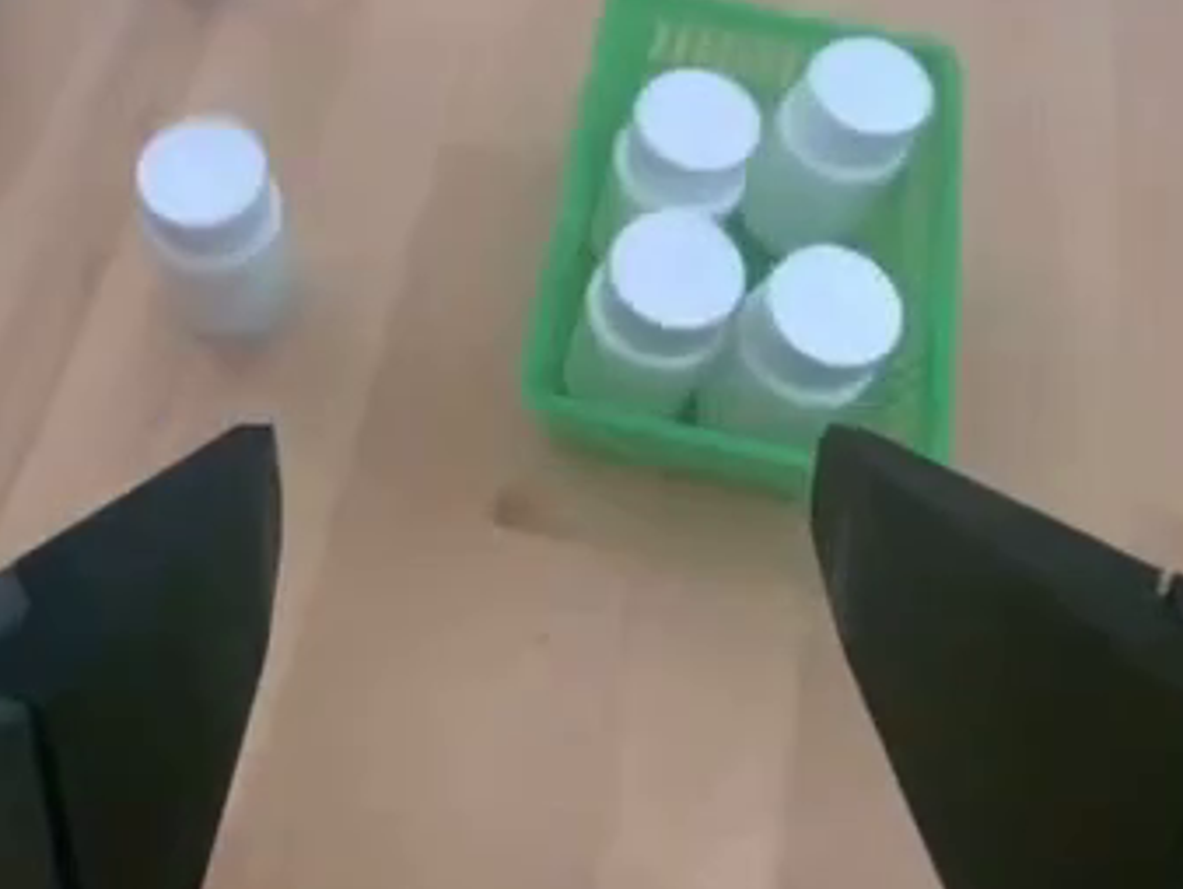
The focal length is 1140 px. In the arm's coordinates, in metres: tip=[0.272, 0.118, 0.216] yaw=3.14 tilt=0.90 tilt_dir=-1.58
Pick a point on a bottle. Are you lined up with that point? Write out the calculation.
Bottle: at (666, 288)
Where the gripper would land if lowered straight down: (466, 814)
Offset right in the image ≈ 0.051 m
Offset up in the image ≈ 0.116 m
Image right, in the arm's axes = (cos(yaw), sin(yaw)) = (cos(3.14), sin(3.14)) = (-1.000, 0.002)
Image up, in the arm's axes = (-sin(yaw), cos(yaw)) = (-0.002, -1.000)
Move = offset right × image right + offset up × image up = 0.051 × (-1.000, 0.002) + 0.116 × (-0.002, -1.000) = (-0.051, -0.116) m
New position = tip + move = (0.272, 0.118) + (-0.051, -0.116) = (0.221, 0.002) m
Length of the move = √((-0.051)² + (-0.116)²) = 0.127 m
Lined up (within 0.02 m)? 0.127 ≥ 0.02, so no
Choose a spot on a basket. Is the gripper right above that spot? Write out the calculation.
Basket: at (666, 26)
Where the gripper would land if lowered straight down: (466, 814)
Offset right in the image ≈ 0.066 m
Offset up in the image ≈ 0.229 m
Image right, in the arm's axes = (cos(yaw), sin(yaw)) = (cos(3.14), sin(3.14)) = (-1.000, 0.002)
Image up, in the arm's axes = (-sin(yaw), cos(yaw)) = (-0.002, -1.000)
Move = offset right × image right + offset up × image up = 0.066 × (-1.000, 0.002) + 0.229 × (-0.002, -1.000) = (-0.066, -0.229) m
New position = tip + move = (0.272, 0.118) + (-0.066, -0.229) = (0.206, -0.111) m
Length of the move = √((-0.066)² + (-0.229)²) = 0.238 m
Lined up (within 0.02 m)? 0.238 ≥ 0.02, so no
